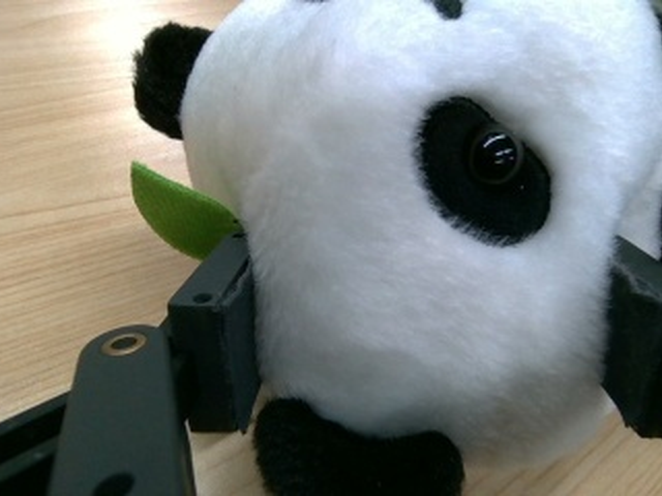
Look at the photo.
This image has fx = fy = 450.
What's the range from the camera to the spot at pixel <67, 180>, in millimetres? It's about 174 millimetres away.
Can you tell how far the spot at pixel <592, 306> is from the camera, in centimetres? Around 7.2 centimetres.
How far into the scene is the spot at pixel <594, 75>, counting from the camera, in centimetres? The camera is 7.5 centimetres from the spot at pixel <594, 75>.
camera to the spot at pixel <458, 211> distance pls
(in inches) Looks like 3.1 inches.
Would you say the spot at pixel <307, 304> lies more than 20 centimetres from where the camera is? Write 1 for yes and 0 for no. 0
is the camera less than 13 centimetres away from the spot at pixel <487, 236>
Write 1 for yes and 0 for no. 1
